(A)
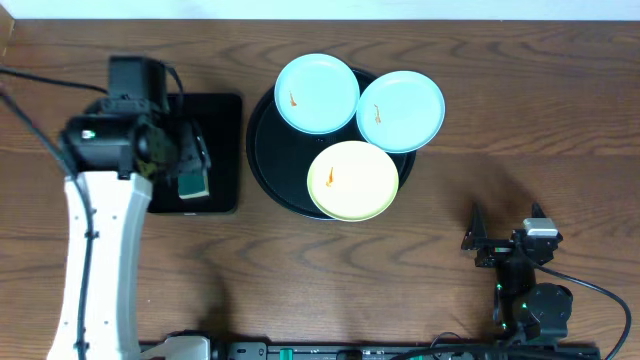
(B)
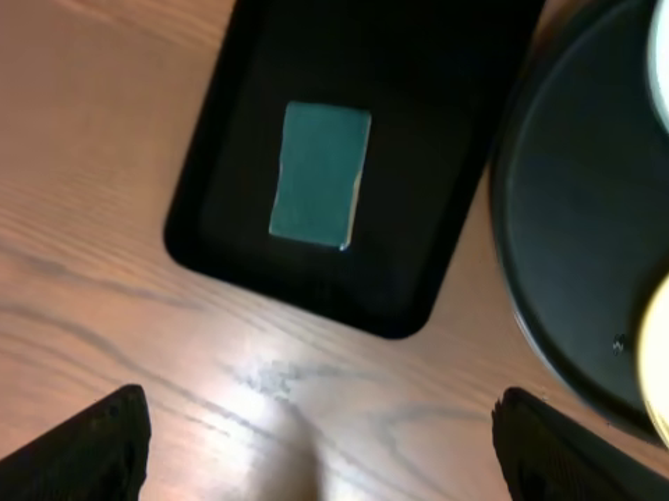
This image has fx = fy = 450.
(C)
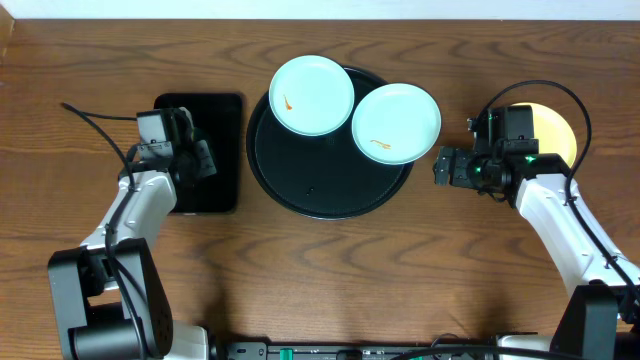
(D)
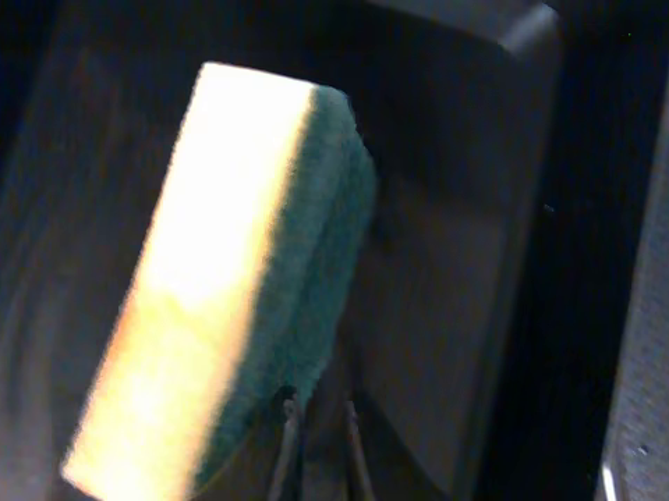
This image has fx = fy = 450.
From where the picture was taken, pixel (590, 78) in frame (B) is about 12.2 inches away.
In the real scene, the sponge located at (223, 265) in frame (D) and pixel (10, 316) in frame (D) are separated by 3.4 inches, point to point.
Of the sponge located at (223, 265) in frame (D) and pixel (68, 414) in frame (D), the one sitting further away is pixel (68, 414) in frame (D).
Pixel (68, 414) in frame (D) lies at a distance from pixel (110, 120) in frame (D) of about 3.6 inches.
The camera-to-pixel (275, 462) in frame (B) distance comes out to 13.5 inches.
